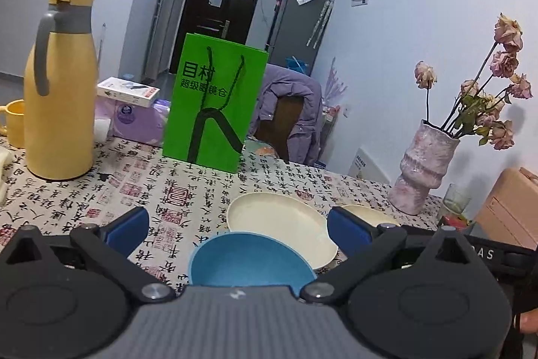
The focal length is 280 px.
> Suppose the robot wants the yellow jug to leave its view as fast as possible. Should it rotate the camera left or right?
Right
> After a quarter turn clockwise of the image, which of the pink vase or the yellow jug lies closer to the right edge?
The yellow jug
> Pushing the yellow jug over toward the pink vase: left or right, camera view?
Right
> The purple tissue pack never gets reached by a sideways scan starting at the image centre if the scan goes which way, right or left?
Right
